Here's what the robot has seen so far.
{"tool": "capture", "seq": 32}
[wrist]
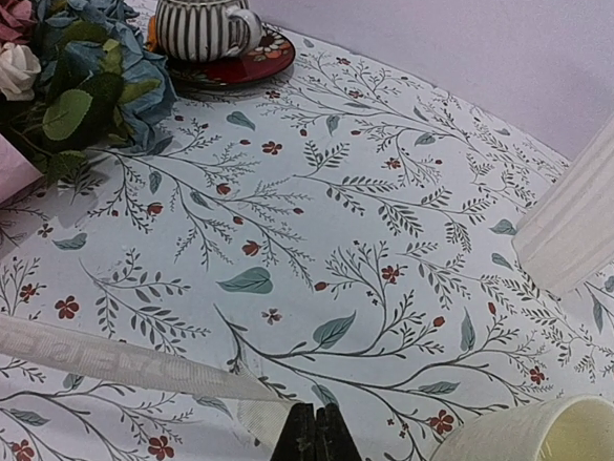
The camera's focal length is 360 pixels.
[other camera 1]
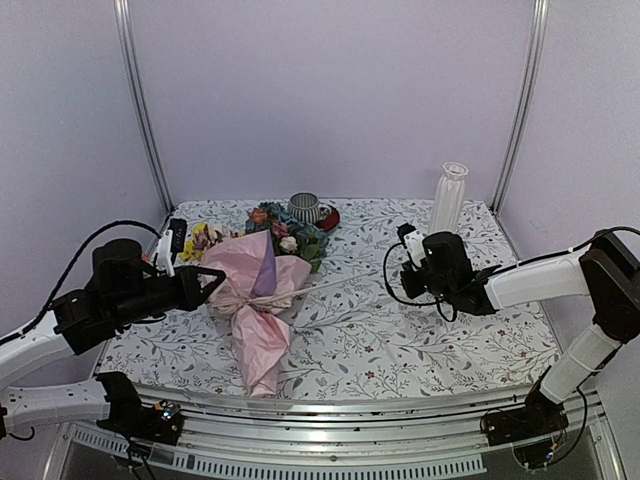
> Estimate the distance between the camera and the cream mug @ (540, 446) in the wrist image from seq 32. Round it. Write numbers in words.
Ten centimetres
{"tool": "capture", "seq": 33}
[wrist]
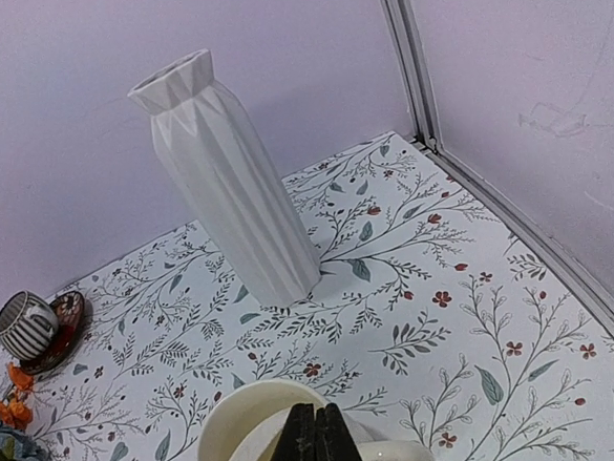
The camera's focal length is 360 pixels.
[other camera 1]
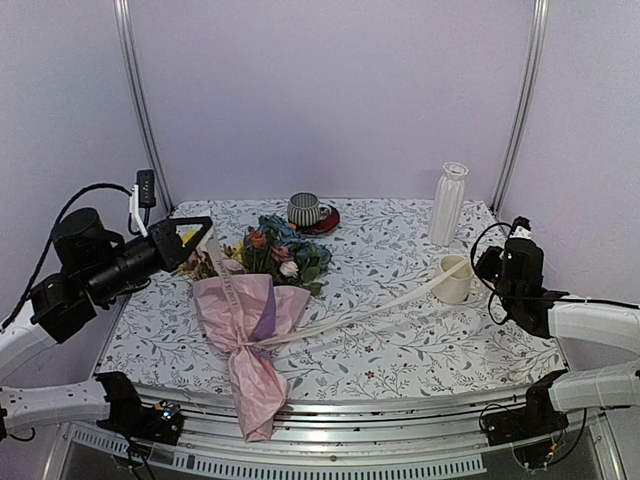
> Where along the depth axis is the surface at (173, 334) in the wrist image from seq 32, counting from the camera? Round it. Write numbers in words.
Nineteen centimetres
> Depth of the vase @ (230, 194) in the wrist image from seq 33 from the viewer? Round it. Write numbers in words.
Twenty-six centimetres
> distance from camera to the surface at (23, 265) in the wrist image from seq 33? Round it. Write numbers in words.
Fifty centimetres
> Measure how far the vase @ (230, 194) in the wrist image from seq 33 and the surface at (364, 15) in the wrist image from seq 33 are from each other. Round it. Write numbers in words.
Thirty-five centimetres
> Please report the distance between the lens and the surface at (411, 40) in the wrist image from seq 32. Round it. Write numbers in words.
Thirty-nine centimetres
